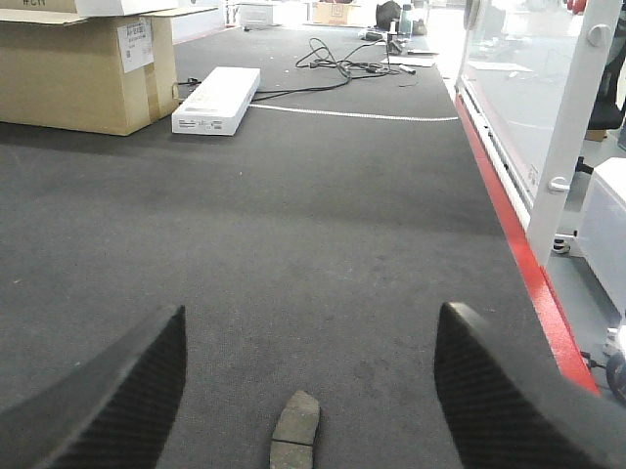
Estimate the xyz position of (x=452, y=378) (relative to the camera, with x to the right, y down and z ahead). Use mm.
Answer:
(32, 36, 110)

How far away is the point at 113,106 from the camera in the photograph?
3.383 ft

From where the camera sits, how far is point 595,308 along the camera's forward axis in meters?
1.83

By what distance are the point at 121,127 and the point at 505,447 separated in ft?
3.57

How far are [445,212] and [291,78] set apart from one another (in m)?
1.06

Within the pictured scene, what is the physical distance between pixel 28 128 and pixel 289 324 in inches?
35.37

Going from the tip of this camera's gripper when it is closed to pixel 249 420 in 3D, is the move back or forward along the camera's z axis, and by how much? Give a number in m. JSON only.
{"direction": "forward", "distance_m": 0.283}

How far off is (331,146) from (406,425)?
0.73 m

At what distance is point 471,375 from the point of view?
0.326ft

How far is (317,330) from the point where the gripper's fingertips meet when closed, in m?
0.40

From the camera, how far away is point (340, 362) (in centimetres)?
46.6

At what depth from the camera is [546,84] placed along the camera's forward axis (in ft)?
2.39

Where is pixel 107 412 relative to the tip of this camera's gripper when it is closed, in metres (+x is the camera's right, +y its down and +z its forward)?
(-0.032, 0.000, -0.045)

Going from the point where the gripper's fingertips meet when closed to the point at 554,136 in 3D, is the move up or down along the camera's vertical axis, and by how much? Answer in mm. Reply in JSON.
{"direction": "up", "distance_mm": 140}

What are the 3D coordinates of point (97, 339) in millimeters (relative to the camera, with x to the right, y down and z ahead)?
(-215, 122, 487)

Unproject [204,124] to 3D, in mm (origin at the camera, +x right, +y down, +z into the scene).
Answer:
(-239, -211, 1081)

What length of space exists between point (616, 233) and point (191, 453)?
1841 mm

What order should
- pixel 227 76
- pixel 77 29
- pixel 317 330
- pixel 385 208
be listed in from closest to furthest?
pixel 317 330
pixel 385 208
pixel 77 29
pixel 227 76

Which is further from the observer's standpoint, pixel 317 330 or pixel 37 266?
pixel 37 266

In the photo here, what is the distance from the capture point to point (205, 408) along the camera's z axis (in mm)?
413

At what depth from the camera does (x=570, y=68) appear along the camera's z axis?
1.957 ft

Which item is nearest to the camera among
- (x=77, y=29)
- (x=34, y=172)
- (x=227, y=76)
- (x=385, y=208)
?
(x=385, y=208)

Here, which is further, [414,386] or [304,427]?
[414,386]

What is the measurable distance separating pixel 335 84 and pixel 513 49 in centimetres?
71.9

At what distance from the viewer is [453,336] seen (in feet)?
0.35

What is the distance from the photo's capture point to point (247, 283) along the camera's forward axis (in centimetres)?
57.9

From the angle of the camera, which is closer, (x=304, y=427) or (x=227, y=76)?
(x=304, y=427)
